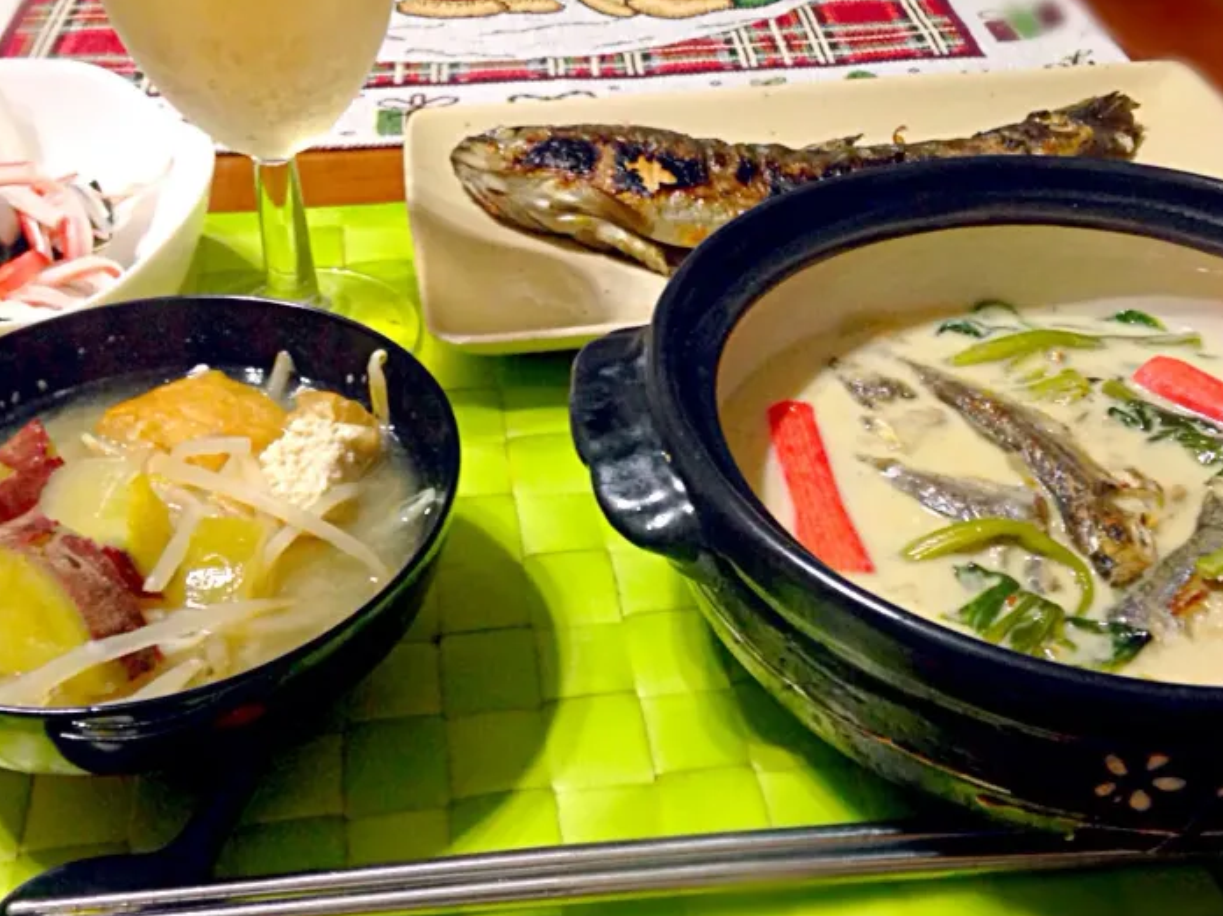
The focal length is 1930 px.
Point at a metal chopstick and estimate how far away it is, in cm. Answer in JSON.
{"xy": [590, 880], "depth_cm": 34.3}
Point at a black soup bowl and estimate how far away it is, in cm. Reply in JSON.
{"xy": [79, 374], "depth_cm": 41.8}
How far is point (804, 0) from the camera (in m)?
0.673
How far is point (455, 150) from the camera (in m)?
0.530
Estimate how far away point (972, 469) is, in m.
0.405
